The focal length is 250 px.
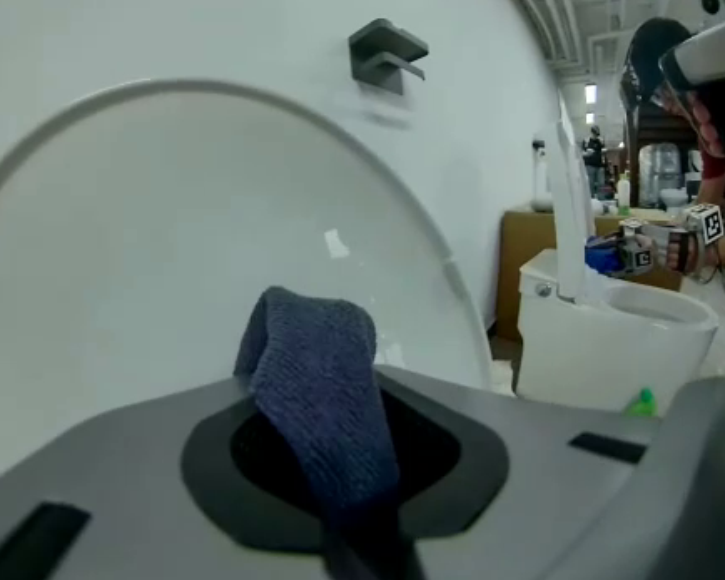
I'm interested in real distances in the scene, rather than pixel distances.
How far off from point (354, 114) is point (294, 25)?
0.21m

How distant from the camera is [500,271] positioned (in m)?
1.18

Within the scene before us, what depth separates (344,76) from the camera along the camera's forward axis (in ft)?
1.27

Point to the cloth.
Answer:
[316, 388]

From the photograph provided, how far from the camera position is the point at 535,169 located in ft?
4.92

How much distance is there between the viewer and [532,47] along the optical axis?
1.42m

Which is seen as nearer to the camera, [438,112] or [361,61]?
[361,61]

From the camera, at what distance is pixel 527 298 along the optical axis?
0.78m

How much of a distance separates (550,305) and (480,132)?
67.5 cm

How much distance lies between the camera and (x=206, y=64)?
0.745ft

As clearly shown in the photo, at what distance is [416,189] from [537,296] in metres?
0.53

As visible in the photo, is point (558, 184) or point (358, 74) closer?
point (358, 74)

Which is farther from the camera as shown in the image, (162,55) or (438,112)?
(438,112)

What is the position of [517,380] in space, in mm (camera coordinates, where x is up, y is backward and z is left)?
(-363, -908, -594)

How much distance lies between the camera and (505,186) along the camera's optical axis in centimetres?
108.5

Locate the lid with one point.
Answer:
(121, 271)

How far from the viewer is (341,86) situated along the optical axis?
0.39m

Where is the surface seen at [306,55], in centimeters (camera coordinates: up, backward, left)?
(41.4, -32.3, 9.3)

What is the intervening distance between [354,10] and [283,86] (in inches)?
11.86
